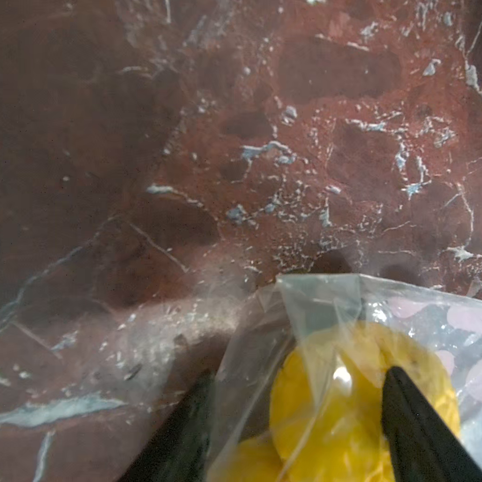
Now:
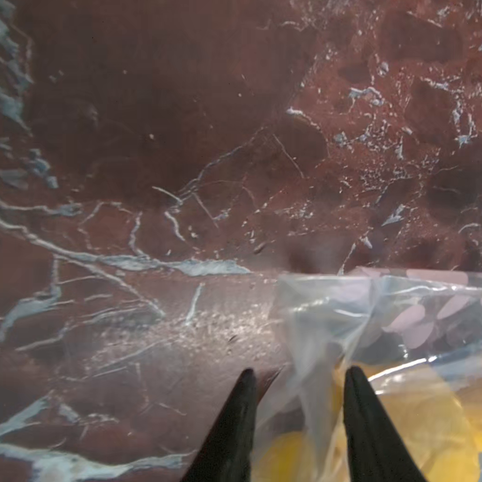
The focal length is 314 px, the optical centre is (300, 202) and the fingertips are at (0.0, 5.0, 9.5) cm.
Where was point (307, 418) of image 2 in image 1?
out of view
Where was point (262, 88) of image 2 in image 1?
[101, 165]
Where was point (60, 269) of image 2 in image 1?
out of view
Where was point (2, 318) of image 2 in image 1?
out of view
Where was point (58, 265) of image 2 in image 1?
out of view
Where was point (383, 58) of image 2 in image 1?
[288, 101]
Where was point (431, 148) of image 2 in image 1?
[370, 205]
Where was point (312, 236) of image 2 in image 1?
[211, 342]
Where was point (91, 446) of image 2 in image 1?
out of view
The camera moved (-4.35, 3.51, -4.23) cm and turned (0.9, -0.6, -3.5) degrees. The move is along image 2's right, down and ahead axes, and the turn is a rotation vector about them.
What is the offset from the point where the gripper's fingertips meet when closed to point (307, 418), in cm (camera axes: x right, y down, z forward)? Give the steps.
In image 1: out of view, so can't triangulate
Depth by eye ≈ 16.8 cm
Right of the camera ≈ 0.4 cm
Down from the camera ≈ 10.8 cm
Offset = (right, down, depth) - fingertips = (0.4, 10.8, 16.8) - (0.0, 5.0, 9.5) = (0.4, 5.8, 7.3) cm
Would closing now pinch that exact spot? no
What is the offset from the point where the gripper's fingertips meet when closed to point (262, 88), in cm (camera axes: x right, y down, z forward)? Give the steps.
In image 1: (101, 165)
Lens distortion: small
With the camera's turn undone = (101, 165) rotated by (-0.9, 0.6, 3.5) degrees = (108, 158)
Parallax in x = 108 - 262 = -154 px
Pixels from centre = 108 - 300 = -192 px
Depth = (focal length · move right - pixels from centre · move ahead) / parallax = (314 · (-4.35) - (-192) · (-4.23)) / (-154) = (-1365.9 - 812.16) / (-154) = -2178.06 / (-154) = 14.1 cm
Right of the camera ≈ -1.7 cm
Down from the camera ≈ -4.8 cm
Offset = (right, down, depth) - fingertips = (-1.7, -4.8, 14.1) - (0.0, 5.0, 9.5) = (-1.7, -9.8, 4.6) cm
Would closing now pinch that exact spot? no
